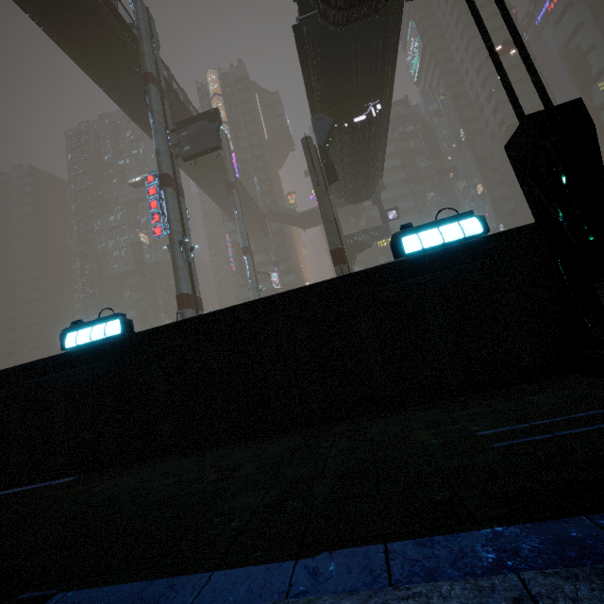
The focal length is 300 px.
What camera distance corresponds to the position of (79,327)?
528 cm

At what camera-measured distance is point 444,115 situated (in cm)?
6031

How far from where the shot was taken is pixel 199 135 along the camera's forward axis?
23.2m

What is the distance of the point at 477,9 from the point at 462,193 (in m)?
63.0

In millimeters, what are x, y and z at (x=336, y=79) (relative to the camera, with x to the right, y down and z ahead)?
(2117, -13661, 18562)

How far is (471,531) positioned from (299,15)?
21.2 metres

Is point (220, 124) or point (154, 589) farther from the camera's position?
point (220, 124)

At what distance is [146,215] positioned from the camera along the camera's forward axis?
69188 millimetres

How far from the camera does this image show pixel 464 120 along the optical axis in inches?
2432

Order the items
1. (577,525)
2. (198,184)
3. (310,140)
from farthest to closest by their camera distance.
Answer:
1. (198,184)
2. (310,140)
3. (577,525)

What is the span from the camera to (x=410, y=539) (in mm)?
1364

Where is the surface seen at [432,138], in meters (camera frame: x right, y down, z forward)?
(27.15, -34.01, 62.72)

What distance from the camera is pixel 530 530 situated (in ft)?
4.07

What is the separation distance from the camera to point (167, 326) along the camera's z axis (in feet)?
16.2

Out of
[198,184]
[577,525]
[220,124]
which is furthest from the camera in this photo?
[198,184]

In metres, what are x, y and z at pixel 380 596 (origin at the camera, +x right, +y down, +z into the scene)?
(0.28, 1.04, 1.06)

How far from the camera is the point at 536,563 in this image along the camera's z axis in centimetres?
107

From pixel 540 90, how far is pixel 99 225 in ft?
283

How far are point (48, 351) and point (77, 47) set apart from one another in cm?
7464

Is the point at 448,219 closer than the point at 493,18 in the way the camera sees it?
Yes

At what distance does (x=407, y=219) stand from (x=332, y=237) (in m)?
42.9

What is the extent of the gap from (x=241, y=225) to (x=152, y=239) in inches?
1594

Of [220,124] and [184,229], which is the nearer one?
[184,229]
